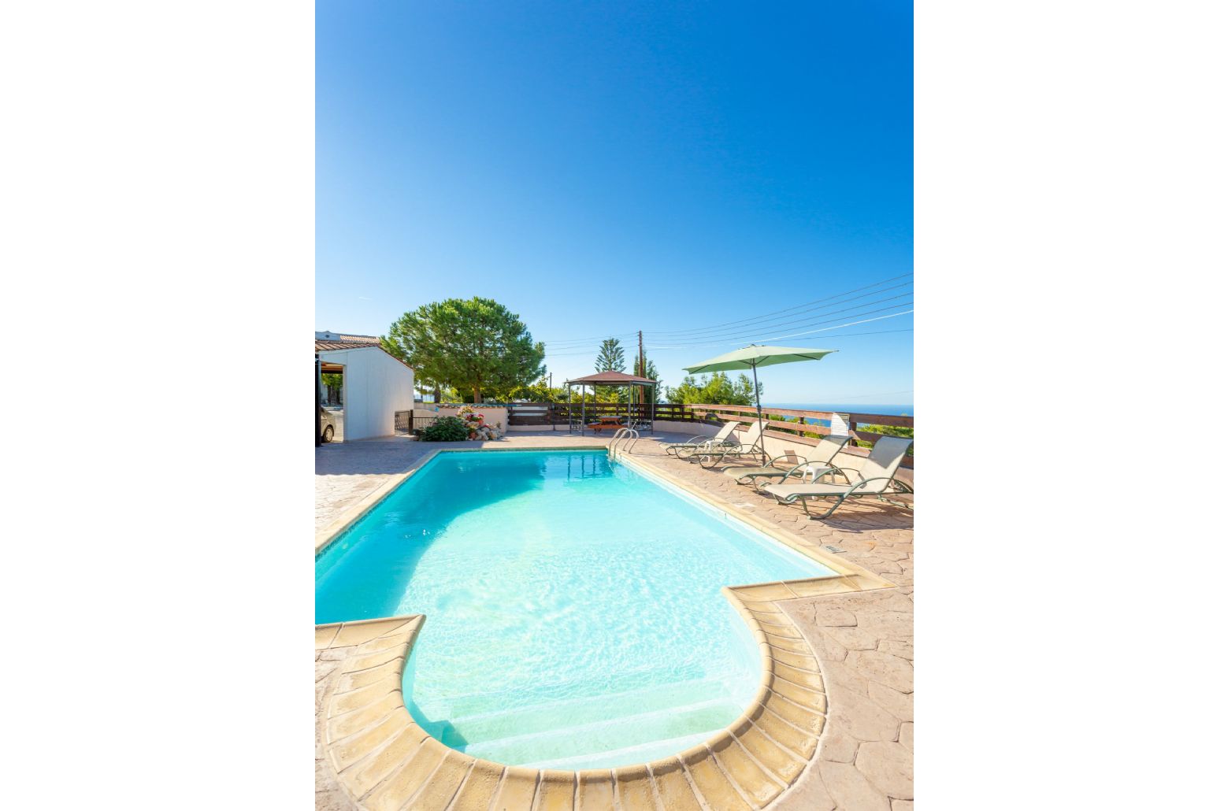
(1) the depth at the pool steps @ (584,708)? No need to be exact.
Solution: The pool steps @ (584,708) lies at roughly 358 centimeters from the camera.
